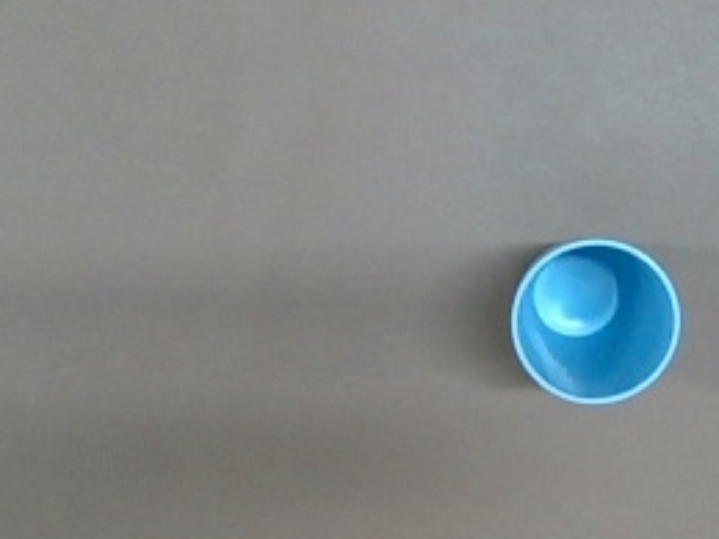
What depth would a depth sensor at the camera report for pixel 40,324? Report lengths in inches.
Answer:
Approximately 25.0 inches
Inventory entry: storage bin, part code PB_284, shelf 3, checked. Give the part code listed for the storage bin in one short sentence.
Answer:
The part code for the storage bin is PB_284.
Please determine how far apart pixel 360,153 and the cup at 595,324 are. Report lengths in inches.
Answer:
Approximately 6.4 inches
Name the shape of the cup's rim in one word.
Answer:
Circular
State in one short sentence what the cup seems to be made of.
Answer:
It seems to be made of plastic.
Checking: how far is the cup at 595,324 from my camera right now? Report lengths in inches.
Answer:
Approximately 23.3 inches
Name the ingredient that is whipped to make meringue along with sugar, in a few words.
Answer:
Egg whites
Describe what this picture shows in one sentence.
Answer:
An empty blue cup stands on a plain grey surface, seen from above.
